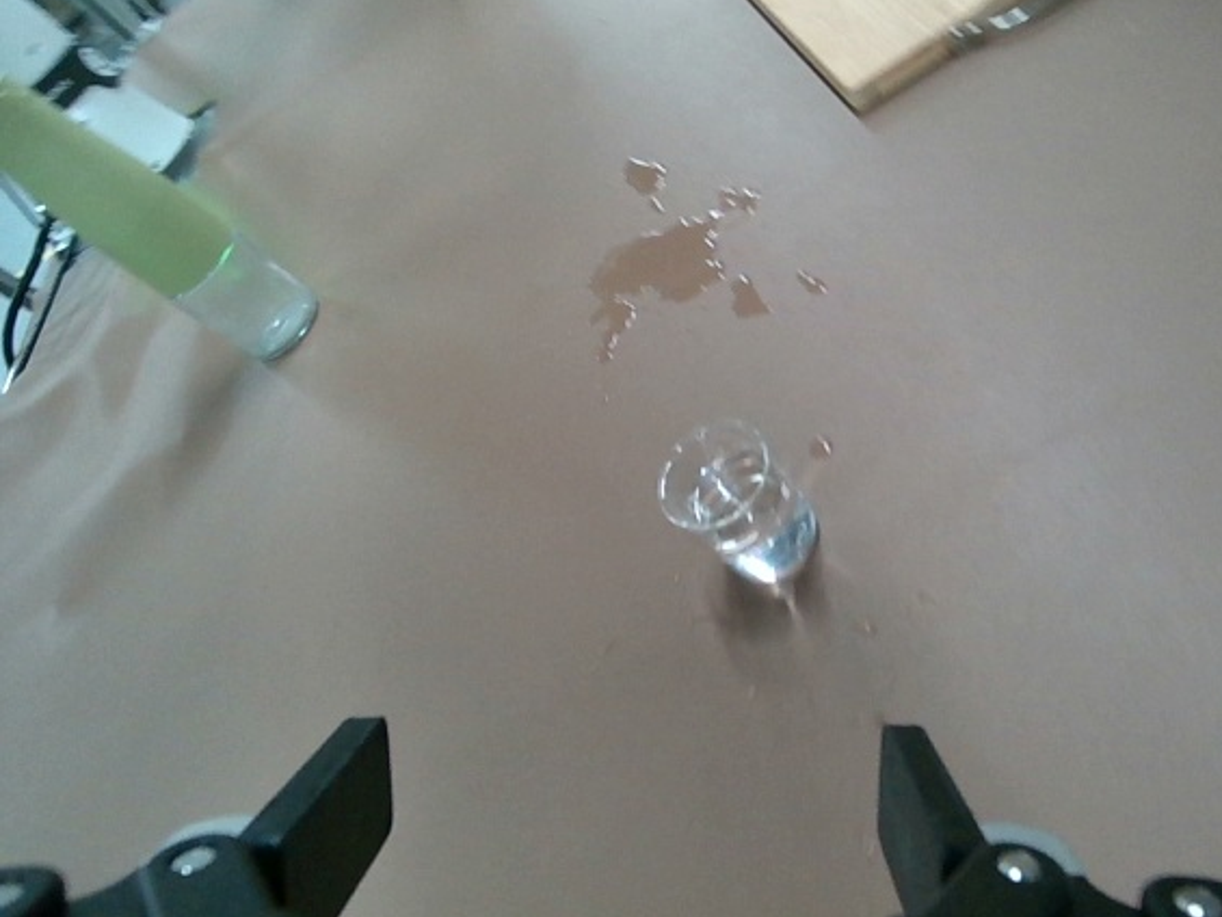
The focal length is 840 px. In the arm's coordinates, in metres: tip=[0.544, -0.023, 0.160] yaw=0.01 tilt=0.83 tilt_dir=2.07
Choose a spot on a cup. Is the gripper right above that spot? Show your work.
Cup: pixel (738, 498)
Spot straight below the gripper: (884, 846)
Gap right in the picture ≈ -0.047 m
Gap up in the picture ≈ 0.148 m
Picture right, in the arm's axes = (cos(yaw), sin(yaw)) = (cos(0.01), sin(0.01)) = (1.000, 0.010)
Picture up, in the arm's axes = (-sin(yaw), cos(yaw)) = (-0.010, 1.000)
Move = gap right * picture right + gap up * picture up = -0.047 * (1.000, 0.010) + 0.148 * (-0.010, 1.000) = (-0.048, 0.148) m
Goal = tip + move = (0.544, -0.023) + (-0.048, 0.148) = (0.496, 0.125) m
Length of the move = sqrt((-0.048)^2 + 0.148^2) = 0.156 m
Lined up (within 0.02 m)? 0.156 >= 0.02, so no
